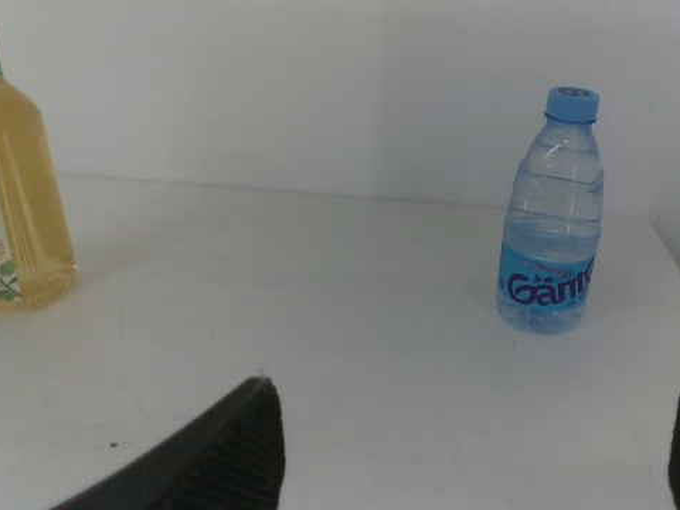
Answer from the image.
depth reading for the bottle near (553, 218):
40.6 cm.
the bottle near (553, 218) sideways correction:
Right by 6.2 cm.
